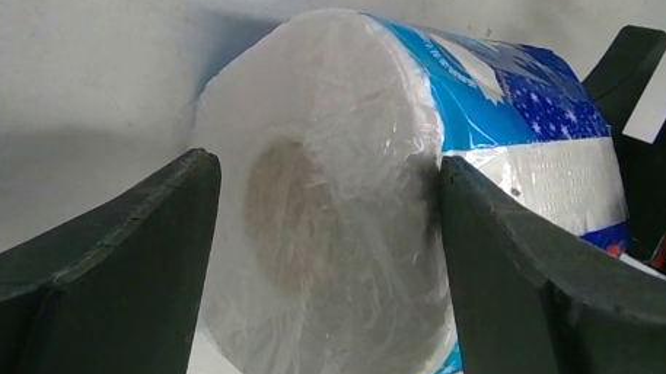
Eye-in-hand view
Q: how far are the fingertips from the roll seen at column 360, row 96?
Options: 0.7 inches | 1.2 inches | 2.0 inches
0.7 inches

